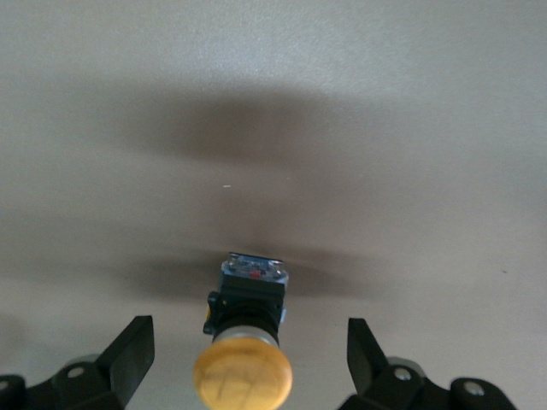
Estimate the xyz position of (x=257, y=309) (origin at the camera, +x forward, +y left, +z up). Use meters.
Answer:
(0.153, 0.008, -0.048)

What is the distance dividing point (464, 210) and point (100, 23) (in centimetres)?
21.1

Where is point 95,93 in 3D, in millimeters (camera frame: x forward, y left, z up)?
(161, 88, 55)

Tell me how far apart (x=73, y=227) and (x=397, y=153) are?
0.598 ft

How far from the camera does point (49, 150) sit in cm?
16.9

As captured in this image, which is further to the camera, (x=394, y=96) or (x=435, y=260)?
(x=435, y=260)

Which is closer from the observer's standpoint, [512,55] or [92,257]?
[512,55]

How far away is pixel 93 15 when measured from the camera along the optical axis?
150 millimetres

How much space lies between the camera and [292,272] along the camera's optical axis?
0.197 metres

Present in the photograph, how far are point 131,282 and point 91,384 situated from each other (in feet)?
0.337

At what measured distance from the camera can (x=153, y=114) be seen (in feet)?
0.540

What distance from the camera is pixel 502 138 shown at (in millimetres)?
175

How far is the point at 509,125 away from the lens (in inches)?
6.81

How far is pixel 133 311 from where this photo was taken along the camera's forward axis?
0.662 ft

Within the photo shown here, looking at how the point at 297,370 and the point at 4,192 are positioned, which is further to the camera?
the point at 297,370

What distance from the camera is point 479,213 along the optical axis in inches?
7.43

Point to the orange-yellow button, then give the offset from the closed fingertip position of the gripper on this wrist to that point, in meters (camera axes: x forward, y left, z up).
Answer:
(242, 373), offset (-0.042, 0.002, -0.002)

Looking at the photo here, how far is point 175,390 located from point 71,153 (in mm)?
167
